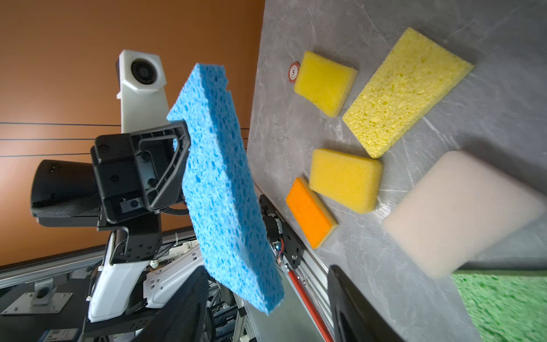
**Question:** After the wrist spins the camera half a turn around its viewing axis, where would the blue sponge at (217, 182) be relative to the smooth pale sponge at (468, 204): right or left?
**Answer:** Right

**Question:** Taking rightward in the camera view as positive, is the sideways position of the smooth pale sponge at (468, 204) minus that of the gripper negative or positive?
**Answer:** Positive

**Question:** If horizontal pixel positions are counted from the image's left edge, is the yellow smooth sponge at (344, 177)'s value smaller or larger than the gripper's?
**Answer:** Larger

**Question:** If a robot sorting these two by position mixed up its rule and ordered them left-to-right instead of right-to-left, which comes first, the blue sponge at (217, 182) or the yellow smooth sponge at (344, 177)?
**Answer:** The blue sponge

